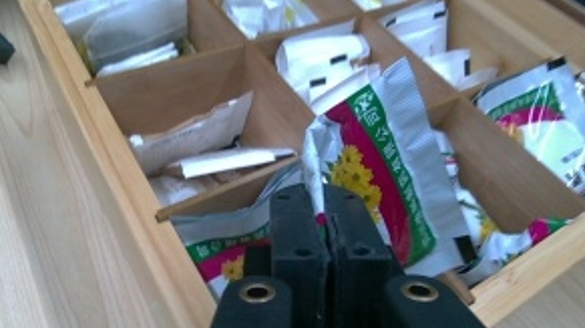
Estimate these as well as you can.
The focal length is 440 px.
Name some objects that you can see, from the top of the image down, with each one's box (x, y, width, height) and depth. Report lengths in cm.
white paper packet: [388, 14, 60, 44], 24.6 cm
white paper packet: [96, 42, 83, 34], 22.2 cm
white paper packet: [422, 48, 48, 39], 25.7 cm
white paper packet: [163, 147, 133, 32], 18.1 cm
white paper packet: [149, 175, 72, 32], 19.5 cm

